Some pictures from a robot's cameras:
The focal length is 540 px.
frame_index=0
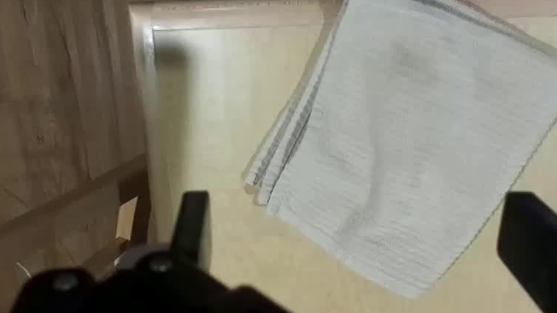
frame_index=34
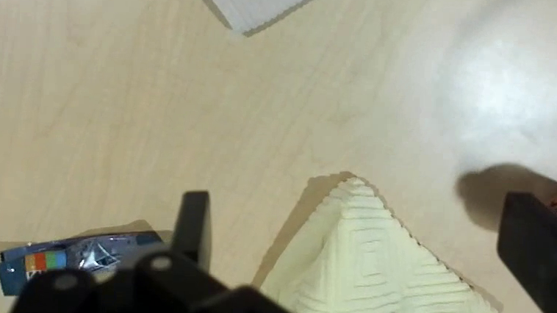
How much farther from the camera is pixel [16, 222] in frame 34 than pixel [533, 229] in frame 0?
368 mm

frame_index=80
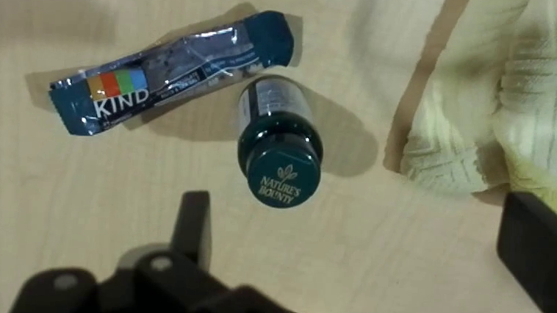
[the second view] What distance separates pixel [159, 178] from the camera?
around 506 mm

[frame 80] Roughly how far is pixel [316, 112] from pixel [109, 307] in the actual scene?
around 295 mm

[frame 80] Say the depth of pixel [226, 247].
around 434 mm

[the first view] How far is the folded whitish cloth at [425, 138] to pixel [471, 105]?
around 42 mm

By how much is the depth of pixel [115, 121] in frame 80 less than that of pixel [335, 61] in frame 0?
84 mm

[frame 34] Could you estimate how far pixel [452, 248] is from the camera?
around 548 mm

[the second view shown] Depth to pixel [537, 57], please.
around 487 mm

